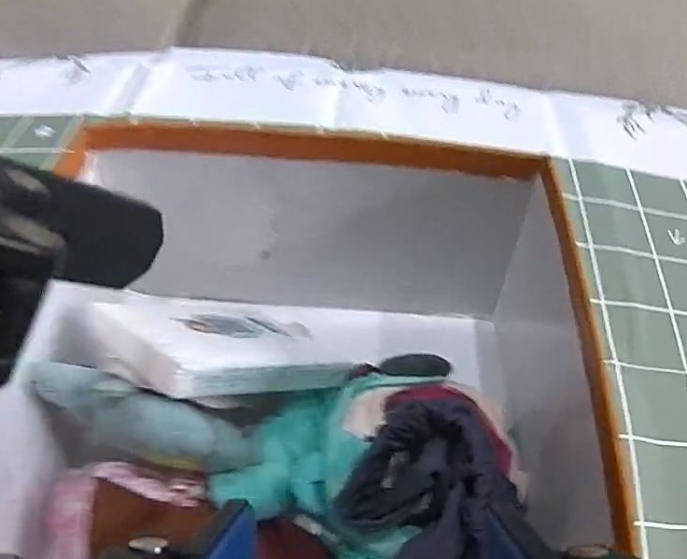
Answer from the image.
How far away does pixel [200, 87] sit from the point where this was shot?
Around 52.6 centimetres
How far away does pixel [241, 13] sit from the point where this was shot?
Around 63.6 centimetres
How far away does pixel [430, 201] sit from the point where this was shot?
Around 31.5 centimetres
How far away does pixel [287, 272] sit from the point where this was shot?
Around 34.9 centimetres
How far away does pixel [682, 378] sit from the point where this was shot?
Around 35.4 centimetres
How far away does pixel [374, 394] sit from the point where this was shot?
Around 30.1 centimetres
